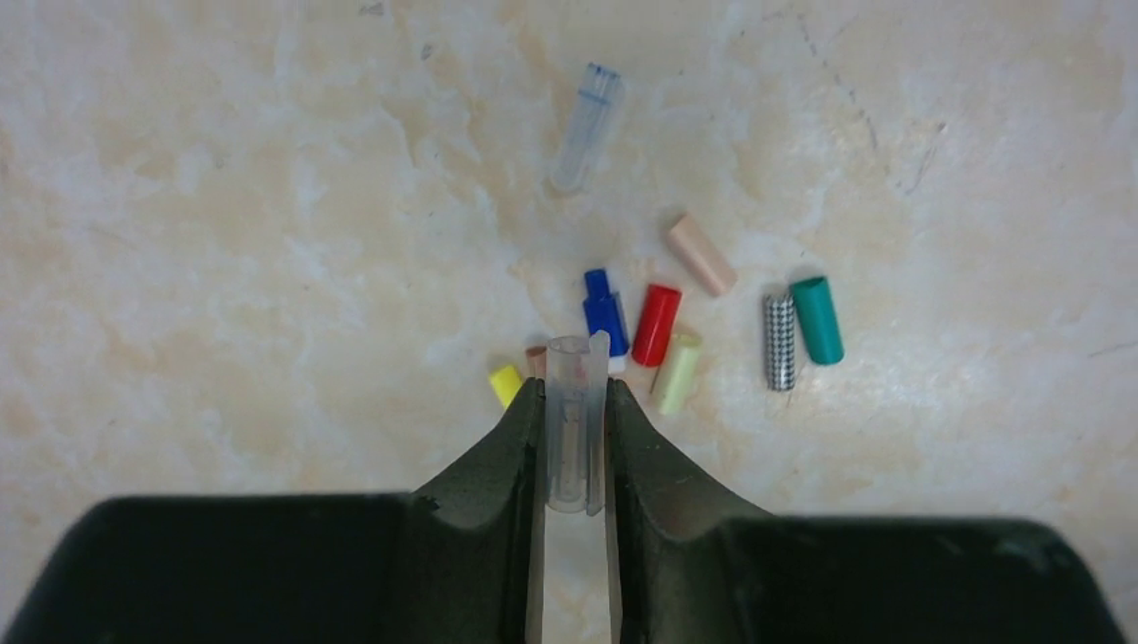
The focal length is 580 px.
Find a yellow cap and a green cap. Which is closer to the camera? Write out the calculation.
Yellow cap: pixel (503, 376), depth ≈ 23.9 cm
Green cap: pixel (812, 289), depth ≈ 19.9 cm
Compare the depths: 19.9 < 23.9
Closer to the camera: green cap
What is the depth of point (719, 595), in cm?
3.9
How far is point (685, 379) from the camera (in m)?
0.220
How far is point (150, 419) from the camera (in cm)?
30.7
